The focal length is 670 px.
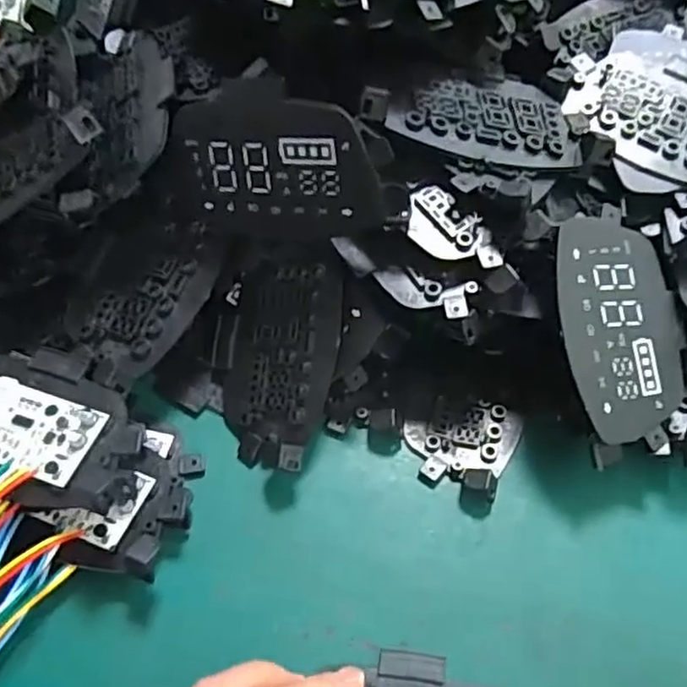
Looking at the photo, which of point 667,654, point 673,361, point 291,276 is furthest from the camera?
point 291,276

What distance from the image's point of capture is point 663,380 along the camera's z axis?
305 millimetres

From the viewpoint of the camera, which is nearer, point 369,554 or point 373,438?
point 369,554

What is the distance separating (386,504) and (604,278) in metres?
0.15

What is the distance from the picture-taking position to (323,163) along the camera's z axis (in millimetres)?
306

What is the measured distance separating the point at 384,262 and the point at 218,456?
0.12 m

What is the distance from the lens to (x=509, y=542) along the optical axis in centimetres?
30.6

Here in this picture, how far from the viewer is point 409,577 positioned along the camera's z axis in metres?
0.30

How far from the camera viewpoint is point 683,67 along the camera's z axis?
1.188 ft

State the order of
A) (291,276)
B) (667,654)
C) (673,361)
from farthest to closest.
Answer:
(291,276), (673,361), (667,654)

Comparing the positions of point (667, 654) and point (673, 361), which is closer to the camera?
point (667, 654)

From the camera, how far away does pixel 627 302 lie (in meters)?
0.31

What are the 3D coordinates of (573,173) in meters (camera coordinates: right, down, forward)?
(0.120, -0.087, 0.351)

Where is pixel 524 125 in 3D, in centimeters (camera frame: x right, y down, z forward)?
(8.9, -10.5, 33.4)

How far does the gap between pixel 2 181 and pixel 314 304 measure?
152 mm

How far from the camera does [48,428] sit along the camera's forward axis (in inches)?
11.71

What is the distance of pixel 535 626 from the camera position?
0.920ft

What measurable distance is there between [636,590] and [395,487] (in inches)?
4.82

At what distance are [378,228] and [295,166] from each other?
4.6cm

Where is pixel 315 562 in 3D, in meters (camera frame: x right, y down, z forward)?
(-0.013, 0.102, 0.305)

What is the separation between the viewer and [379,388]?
0.35m

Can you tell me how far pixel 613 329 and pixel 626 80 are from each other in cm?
14.4
